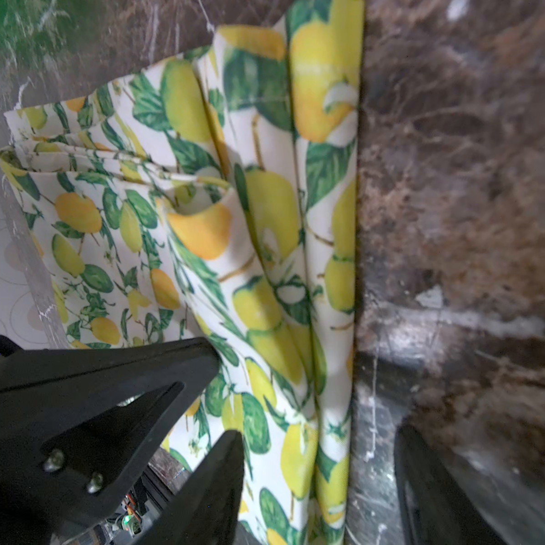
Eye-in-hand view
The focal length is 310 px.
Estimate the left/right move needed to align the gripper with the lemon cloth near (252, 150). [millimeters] left by 18
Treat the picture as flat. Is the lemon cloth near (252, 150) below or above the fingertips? above
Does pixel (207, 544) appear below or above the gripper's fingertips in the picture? below
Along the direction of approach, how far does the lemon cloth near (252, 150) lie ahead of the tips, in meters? 0.020
